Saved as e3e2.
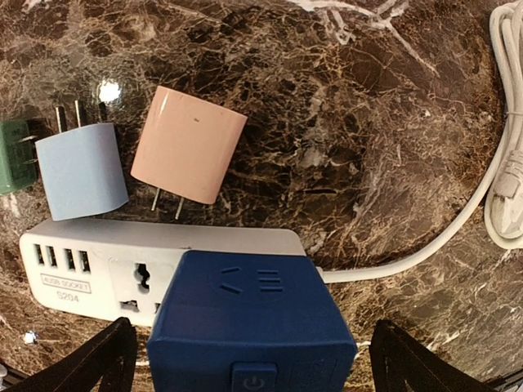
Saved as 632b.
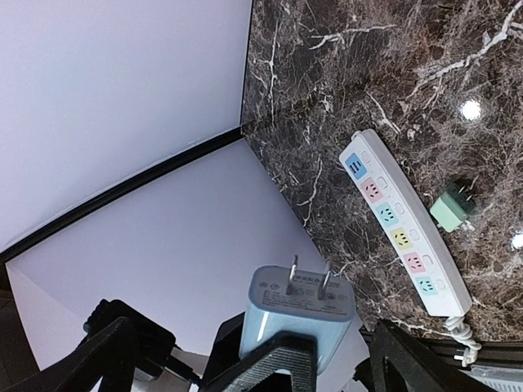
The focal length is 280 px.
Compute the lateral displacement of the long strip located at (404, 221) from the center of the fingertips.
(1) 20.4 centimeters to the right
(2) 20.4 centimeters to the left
1
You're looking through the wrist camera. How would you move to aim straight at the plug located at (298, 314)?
1.6 centimeters to the right / 0.9 centimeters up
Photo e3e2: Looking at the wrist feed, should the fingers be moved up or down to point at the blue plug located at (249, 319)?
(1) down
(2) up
2
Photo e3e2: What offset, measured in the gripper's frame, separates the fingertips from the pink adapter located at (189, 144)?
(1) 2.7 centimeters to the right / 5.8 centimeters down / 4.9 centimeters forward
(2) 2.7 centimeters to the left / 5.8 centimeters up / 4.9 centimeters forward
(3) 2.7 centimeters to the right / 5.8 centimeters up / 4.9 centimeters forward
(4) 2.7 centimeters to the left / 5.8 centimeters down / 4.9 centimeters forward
2
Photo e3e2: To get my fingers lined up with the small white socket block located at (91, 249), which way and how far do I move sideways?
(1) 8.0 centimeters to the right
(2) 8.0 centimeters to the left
2
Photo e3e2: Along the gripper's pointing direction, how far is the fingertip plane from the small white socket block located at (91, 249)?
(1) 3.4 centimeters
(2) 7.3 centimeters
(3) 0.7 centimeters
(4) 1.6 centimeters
1
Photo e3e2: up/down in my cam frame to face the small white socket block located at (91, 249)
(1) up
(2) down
1
